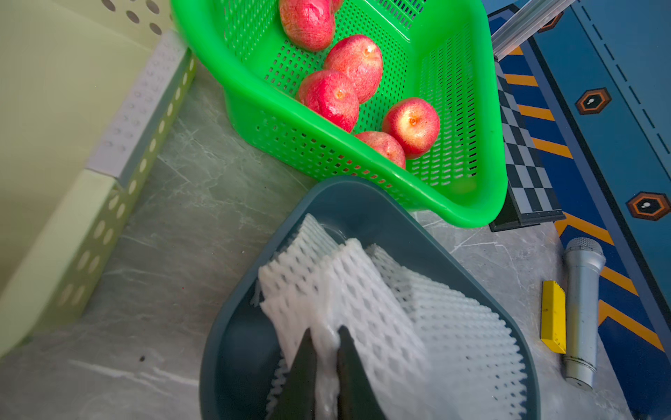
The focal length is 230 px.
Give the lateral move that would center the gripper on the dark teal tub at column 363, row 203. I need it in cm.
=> Lining my fingers up with the dark teal tub at column 363, row 203 takes a sideways move of 2.8 cm right.
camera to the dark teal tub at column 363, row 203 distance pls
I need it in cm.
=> From the lens, the dark teal tub at column 363, row 203 is about 18.5 cm away.
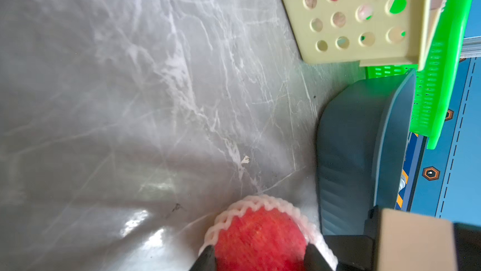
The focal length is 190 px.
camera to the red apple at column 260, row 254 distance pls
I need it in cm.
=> From the lens, the red apple at column 260, row 254 is about 9.1 cm away.
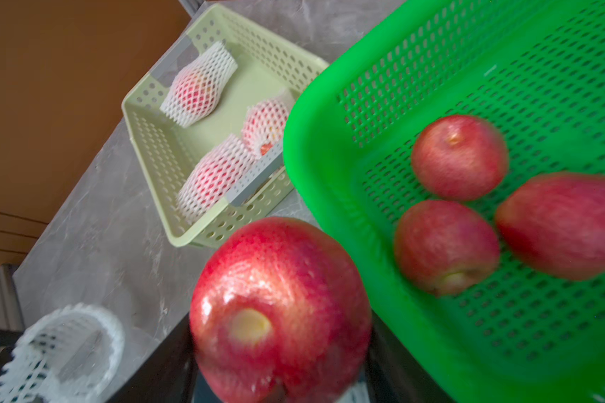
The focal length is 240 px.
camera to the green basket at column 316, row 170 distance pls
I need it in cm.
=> From the lens, the green basket at column 316, row 170 is about 18.4 cm away.
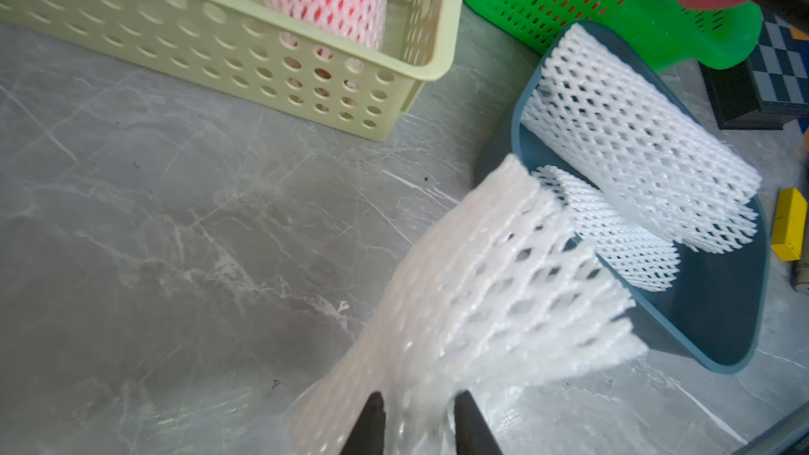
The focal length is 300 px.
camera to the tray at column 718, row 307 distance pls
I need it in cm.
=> From the lens, the tray at column 718, row 307 is about 26.2 cm away.
